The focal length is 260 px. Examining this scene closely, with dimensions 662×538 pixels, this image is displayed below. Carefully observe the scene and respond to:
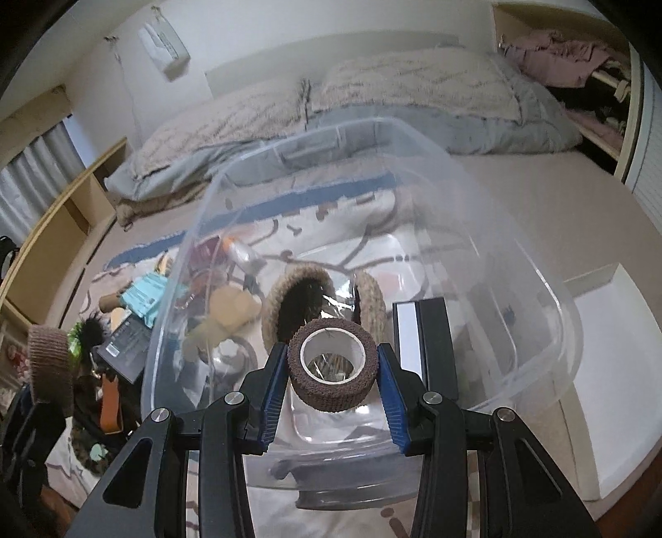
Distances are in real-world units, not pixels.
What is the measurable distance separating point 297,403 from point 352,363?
205mm

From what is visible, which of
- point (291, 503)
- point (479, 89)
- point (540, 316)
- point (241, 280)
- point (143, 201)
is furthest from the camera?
point (143, 201)

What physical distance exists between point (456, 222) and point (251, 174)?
0.920ft

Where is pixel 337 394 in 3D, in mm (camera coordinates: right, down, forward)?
(2, 45, 98)

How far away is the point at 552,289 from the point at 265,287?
39.4cm

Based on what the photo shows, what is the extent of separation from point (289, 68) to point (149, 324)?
1.060 metres

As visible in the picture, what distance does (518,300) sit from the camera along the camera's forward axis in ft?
0.422

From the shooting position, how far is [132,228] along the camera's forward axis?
2.399ft

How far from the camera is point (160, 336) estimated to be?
5.77 inches

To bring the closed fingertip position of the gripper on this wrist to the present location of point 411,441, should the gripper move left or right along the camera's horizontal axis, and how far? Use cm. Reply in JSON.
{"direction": "right", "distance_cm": 2.1}

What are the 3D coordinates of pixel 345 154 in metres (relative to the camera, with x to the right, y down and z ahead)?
(0.018, -0.190, 0.336)

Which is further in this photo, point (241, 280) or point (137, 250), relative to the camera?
point (137, 250)

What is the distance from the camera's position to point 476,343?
0.276 meters

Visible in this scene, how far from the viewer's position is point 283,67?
759mm

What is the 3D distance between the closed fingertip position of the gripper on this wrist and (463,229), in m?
0.151

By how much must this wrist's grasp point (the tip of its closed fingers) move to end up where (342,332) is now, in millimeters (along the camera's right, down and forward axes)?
(3, -14, -10)

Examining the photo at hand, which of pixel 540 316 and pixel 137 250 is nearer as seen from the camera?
pixel 540 316

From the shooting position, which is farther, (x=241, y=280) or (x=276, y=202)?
(x=276, y=202)

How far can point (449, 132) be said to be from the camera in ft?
1.903

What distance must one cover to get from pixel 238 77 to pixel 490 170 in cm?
102.4

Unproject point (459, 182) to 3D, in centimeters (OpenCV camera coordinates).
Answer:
(10.2, -8.3, 17.6)

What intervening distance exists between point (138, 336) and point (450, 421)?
0.419m

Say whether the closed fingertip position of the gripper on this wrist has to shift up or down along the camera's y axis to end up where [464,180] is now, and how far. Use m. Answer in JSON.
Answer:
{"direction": "up", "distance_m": 0.118}

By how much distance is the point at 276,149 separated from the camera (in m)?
0.320

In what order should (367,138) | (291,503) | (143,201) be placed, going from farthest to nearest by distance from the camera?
(143,201), (367,138), (291,503)

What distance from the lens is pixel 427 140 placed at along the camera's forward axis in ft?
0.719

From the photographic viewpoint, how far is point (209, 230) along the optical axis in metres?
0.245
